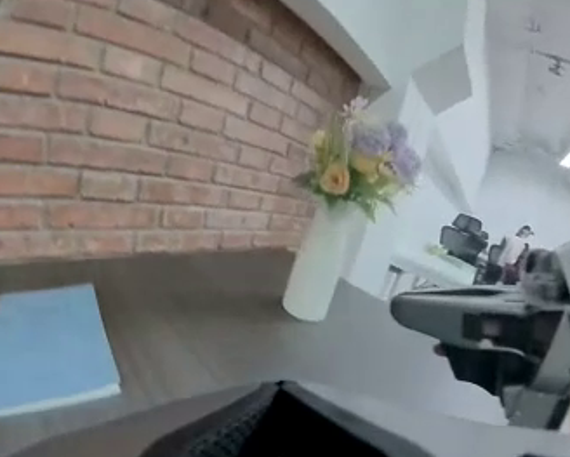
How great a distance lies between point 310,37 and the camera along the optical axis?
694 mm

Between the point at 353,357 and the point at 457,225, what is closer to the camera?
the point at 353,357

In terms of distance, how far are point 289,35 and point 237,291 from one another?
2.212ft

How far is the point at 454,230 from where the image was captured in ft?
9.019

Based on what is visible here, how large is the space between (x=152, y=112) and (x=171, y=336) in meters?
0.427

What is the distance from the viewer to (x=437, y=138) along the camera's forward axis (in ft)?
4.806

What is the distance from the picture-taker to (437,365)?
420 mm

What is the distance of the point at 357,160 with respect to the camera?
367mm

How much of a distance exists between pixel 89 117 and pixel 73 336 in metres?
0.375

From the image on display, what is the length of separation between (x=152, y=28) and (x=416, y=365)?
79.7 cm

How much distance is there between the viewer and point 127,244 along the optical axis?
51.9 centimetres

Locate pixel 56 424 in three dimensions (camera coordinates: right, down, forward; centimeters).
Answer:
(-20.6, 17.1, 14.8)

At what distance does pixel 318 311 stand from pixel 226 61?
22.89 inches

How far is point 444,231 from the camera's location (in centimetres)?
282.6

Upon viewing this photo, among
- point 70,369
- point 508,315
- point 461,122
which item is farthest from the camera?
point 461,122

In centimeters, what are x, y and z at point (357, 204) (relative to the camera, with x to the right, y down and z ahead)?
(11.9, -4.1, 42.8)

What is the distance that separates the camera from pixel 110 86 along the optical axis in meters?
0.401

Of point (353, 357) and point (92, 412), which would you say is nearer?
point (92, 412)

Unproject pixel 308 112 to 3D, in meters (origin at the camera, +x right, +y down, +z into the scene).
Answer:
(0.074, -0.366, 0.799)

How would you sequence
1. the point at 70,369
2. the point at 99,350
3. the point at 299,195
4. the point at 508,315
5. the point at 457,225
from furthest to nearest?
the point at 457,225, the point at 299,195, the point at 99,350, the point at 70,369, the point at 508,315

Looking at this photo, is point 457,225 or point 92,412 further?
point 457,225

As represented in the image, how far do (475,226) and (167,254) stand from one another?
3.181m

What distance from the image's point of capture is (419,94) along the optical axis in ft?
3.026
